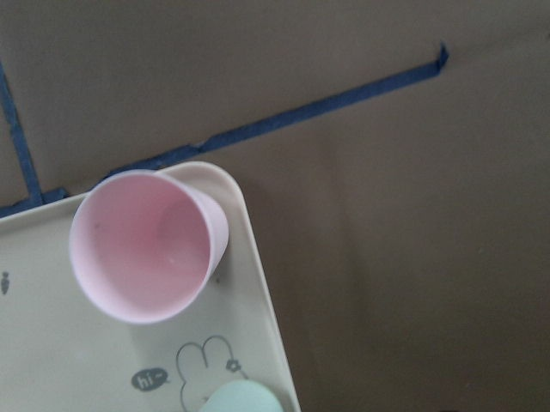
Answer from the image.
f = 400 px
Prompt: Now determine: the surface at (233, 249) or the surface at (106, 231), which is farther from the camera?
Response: the surface at (233, 249)

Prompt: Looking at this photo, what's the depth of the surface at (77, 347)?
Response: 0.295 metres

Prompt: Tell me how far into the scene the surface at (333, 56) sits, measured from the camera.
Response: 0.274 metres

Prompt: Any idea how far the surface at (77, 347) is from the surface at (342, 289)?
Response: 0.200 metres

